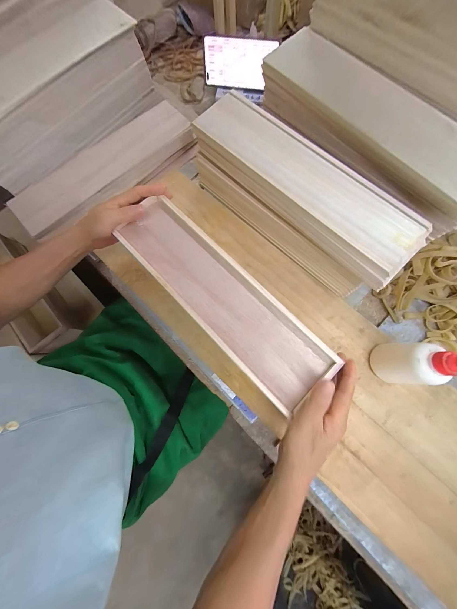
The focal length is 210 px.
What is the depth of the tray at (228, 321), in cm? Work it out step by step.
Opposite edges: (141, 203), (320, 380)
True span: about 37.5 cm
Span in pixels = sqrt((320 - 141)^2 + (380 - 203)^2) = 252 px
Depth = focal length * true span / span in pixels = 210 * 37.5 / 252 = 31.2 cm
